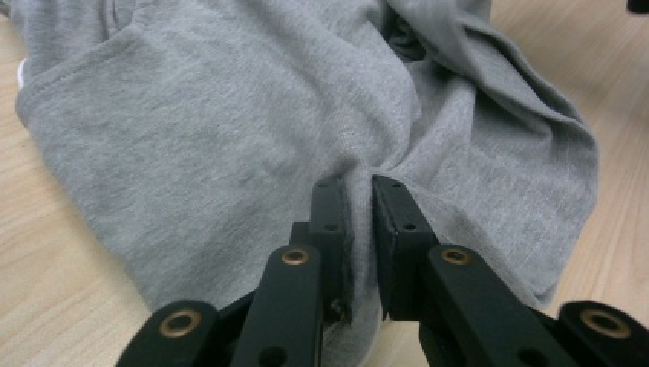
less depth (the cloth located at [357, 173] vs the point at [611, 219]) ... cloth located at [357, 173]
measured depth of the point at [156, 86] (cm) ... 16
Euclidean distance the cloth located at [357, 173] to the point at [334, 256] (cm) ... 5
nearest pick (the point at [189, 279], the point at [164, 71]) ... point at [189, 279]
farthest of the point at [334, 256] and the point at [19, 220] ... point at [19, 220]
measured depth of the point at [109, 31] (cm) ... 17
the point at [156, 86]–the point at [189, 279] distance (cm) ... 11
